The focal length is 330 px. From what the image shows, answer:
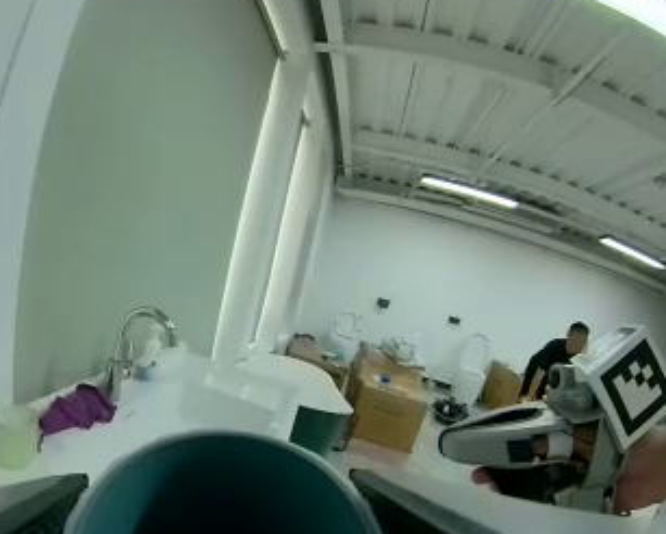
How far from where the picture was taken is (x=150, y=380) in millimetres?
790

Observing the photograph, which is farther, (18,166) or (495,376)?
(495,376)

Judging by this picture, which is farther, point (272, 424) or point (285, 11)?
point (285, 11)

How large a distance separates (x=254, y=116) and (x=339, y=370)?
77.43 inches

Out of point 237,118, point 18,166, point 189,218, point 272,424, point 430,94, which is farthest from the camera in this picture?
point 430,94

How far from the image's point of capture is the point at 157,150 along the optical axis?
97.4 centimetres

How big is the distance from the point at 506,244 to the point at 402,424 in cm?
365.8

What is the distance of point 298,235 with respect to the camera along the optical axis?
10.557ft

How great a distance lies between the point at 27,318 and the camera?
20.88 inches

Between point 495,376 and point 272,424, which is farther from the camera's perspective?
point 495,376

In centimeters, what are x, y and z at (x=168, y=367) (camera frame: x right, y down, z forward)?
(-51.8, 32.2, 92.2)

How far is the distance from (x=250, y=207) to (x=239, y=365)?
0.994 metres

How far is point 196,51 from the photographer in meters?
1.079

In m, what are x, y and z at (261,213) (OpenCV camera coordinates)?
(-0.431, -0.337, 2.014)

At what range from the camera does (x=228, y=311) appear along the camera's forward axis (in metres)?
1.972

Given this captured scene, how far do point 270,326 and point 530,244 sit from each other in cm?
431.6

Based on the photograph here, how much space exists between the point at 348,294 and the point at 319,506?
4.966m

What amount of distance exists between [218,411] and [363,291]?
13.848ft

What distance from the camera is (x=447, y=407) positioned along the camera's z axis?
383.0 cm

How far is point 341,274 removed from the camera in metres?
5.042

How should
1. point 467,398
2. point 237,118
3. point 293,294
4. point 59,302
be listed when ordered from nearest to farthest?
1. point 59,302
2. point 237,118
3. point 293,294
4. point 467,398

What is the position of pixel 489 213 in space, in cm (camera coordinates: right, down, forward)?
(232.3, -80.4, 498.9)

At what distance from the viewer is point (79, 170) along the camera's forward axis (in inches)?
25.49
